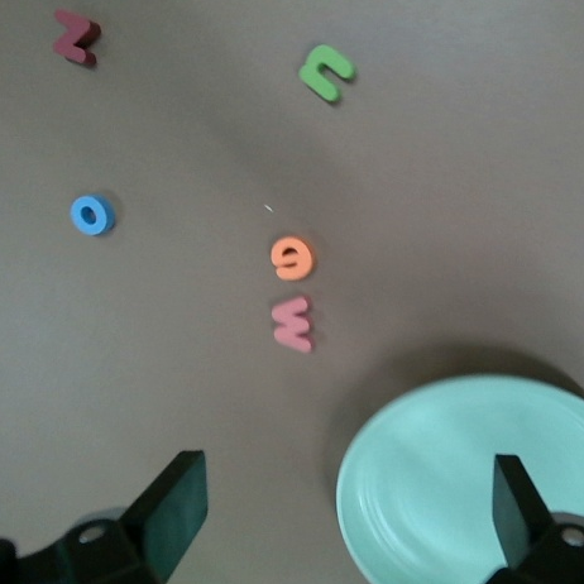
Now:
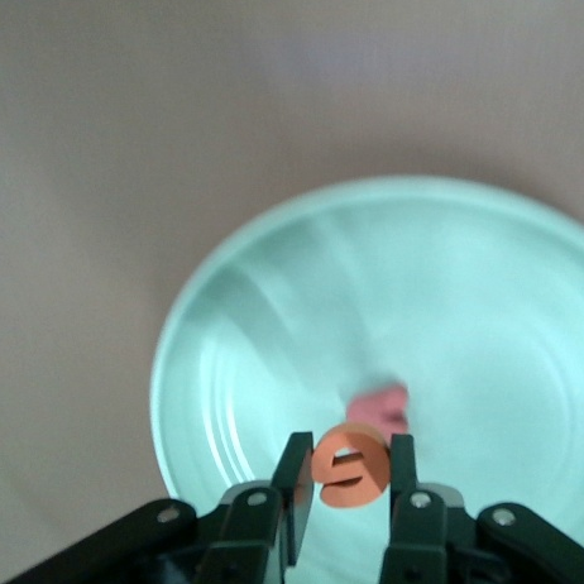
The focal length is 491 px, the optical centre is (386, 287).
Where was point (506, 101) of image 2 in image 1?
[489, 316]
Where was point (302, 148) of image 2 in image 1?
[386, 361]
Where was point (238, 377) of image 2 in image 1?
[381, 490]
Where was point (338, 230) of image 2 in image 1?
[418, 405]
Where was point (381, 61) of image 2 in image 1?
[416, 311]
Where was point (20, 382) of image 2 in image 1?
[249, 519]
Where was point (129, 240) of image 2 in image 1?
[299, 428]
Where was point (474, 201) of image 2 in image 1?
[486, 380]
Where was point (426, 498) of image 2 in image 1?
on the gripper
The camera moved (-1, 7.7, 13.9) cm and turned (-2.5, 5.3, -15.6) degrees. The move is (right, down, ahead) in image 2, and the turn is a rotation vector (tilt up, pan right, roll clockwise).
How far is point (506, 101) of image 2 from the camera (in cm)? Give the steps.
Match in image 1: (489, 316)
Lens distortion: small
With the camera's turn undone = (489, 316) rotated by (2.5, -5.3, 15.6) degrees = (434, 315)
Disparity in y = 315 - 101 = 214 px
Pixels from centre = 315 - 287 = 28 px
Depth = (focal length · move down - pixels from centre · move ahead) / disparity = (491 · 7.7 - 28 · 13.9) / 214 = (3780.7 - 389.2) / 214 = 3391.5 / 214 = 15.8 cm
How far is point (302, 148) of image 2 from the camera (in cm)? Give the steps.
Match in image 1: (386, 361)
Lens distortion: small
With the camera's turn undone = (386, 361) rotated by (2.5, -5.3, 15.6) degrees = (324, 331)
Disparity in y = 331 - 148 = 183 px
Pixels from centre = 331 - 287 = 44 px
Depth = (focal length · move down - pixels from centre · move ahead) / disparity = (491 · 7.7 - 44 · 13.9) / 183 = (3780.7 - 611.6) / 183 = 3169.1 / 183 = 17.3 cm
